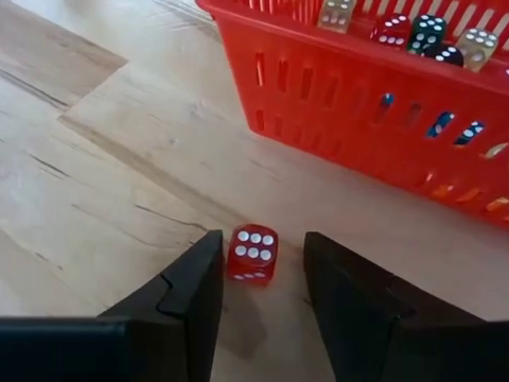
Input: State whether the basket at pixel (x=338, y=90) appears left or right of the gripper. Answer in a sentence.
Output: To line up with the basket at pixel (x=338, y=90), the gripper must shift right.
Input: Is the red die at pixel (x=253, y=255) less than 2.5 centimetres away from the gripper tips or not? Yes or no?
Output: yes
